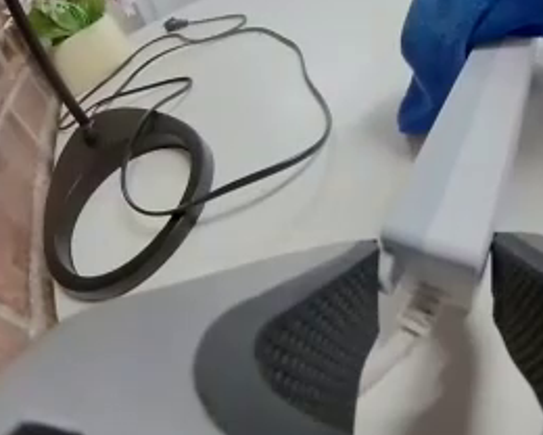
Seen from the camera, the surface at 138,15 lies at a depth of 312.9cm.
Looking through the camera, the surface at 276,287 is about 9.3cm away.
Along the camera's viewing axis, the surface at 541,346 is 7.5cm out.
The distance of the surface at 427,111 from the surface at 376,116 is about 5.1cm.
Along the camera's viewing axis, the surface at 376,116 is 20.3cm out.
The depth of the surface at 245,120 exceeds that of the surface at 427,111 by 10.9cm.
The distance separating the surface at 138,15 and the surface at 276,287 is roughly 392.0cm.
